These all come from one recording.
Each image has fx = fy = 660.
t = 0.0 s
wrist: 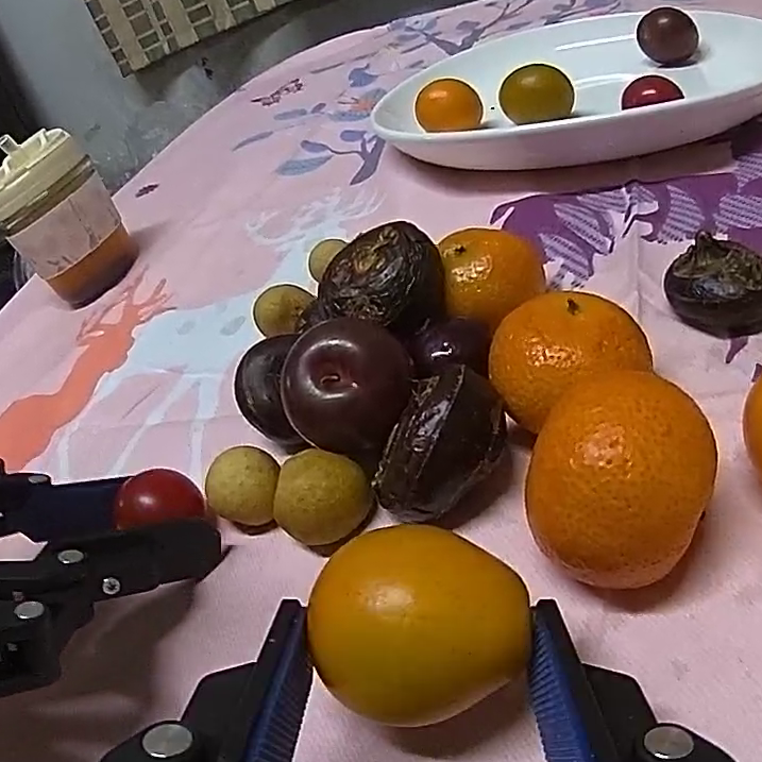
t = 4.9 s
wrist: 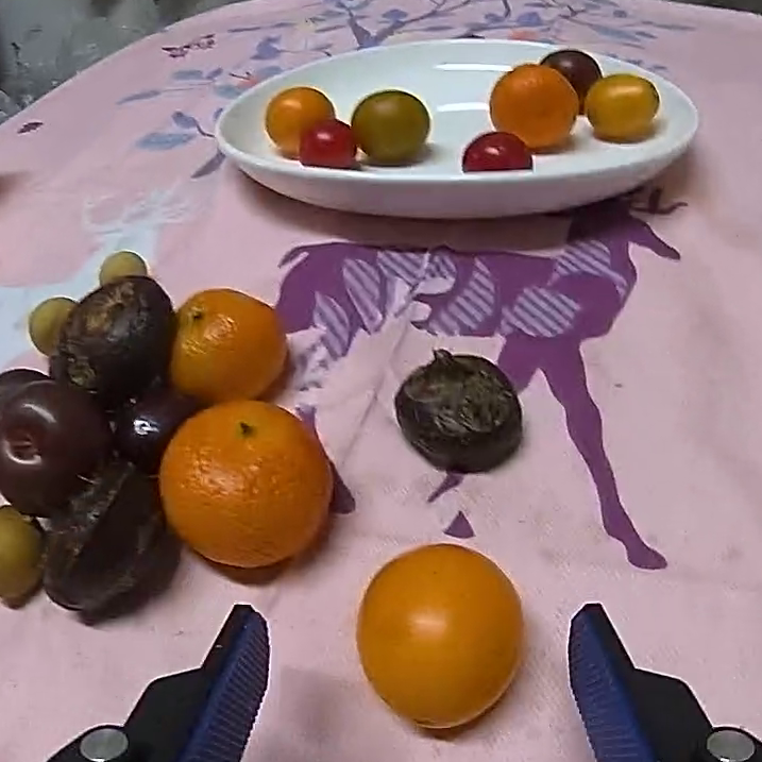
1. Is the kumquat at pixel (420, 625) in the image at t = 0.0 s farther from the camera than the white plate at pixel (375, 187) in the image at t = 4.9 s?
no
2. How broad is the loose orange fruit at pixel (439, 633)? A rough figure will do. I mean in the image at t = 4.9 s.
4 cm
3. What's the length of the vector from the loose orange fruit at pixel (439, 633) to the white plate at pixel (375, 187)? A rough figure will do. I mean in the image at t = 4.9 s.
18 cm
